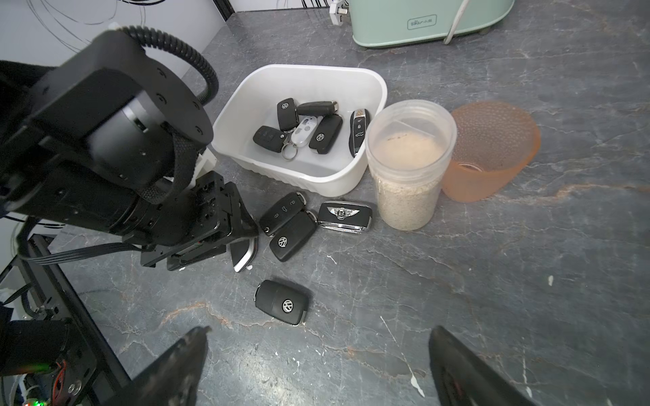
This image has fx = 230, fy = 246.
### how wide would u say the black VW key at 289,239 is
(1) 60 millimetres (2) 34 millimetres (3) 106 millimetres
2

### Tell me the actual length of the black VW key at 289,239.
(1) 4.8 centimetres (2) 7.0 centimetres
2

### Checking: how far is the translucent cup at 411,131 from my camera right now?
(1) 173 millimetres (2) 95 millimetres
1

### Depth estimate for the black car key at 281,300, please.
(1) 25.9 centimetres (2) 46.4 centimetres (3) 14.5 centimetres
1

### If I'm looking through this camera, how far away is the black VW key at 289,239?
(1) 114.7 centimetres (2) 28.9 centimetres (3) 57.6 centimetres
2

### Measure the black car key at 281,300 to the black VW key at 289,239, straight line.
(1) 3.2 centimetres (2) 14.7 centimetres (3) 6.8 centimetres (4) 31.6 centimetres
3

